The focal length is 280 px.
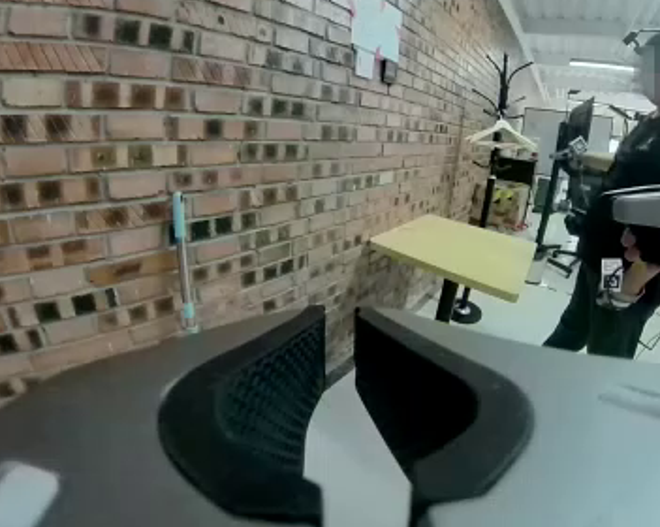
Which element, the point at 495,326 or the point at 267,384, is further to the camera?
the point at 495,326

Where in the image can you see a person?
(647, 153)

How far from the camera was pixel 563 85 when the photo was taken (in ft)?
9.127

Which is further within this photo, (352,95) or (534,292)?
(534,292)

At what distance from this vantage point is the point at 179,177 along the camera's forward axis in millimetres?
559

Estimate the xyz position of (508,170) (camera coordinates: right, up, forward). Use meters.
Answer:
(1.697, 0.790, 2.305)

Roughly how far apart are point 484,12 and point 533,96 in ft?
6.875

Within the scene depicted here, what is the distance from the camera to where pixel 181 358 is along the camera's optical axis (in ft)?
0.252

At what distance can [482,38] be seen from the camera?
142.3 centimetres

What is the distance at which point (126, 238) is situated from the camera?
53.4 cm

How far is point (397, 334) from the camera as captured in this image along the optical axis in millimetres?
92

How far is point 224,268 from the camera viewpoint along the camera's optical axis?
747mm

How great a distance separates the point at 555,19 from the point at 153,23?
4279 millimetres

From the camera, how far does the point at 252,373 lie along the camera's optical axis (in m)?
0.079

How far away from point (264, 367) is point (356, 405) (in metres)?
1.448

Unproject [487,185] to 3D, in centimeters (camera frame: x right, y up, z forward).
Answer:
(97.5, 43.4, 156.0)

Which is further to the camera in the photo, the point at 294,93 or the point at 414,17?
the point at 414,17

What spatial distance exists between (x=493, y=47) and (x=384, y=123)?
5.649 feet
